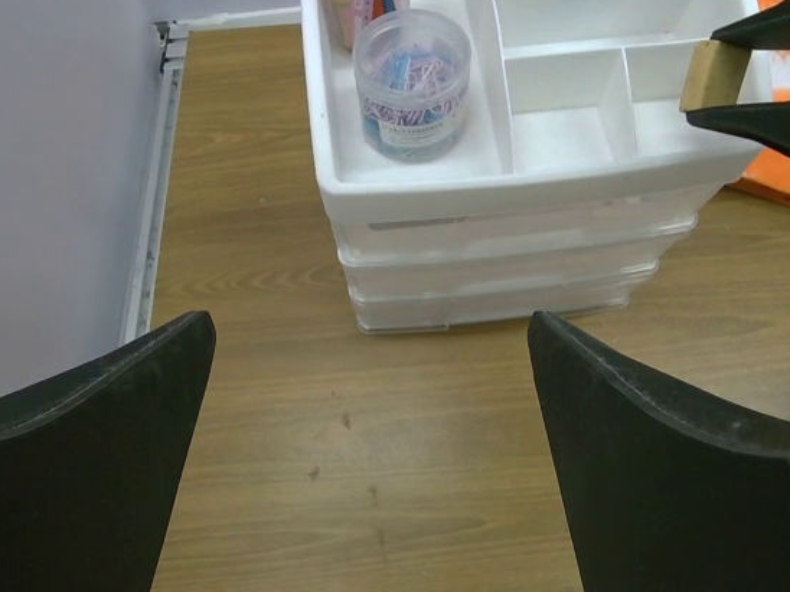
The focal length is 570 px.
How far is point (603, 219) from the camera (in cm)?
34.2
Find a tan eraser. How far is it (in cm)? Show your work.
Location: (717, 69)
Edges: (707, 106), (725, 43)
Apparent size = √((725 − 707)² + (106 − 43)²) = 66 px
Real size ≈ 2.8 cm
Distance = focal length × real size / apparent size = 570 × 2.8 / 66 = 24.2 cm
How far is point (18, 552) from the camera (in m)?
0.073
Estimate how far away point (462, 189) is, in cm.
28.5
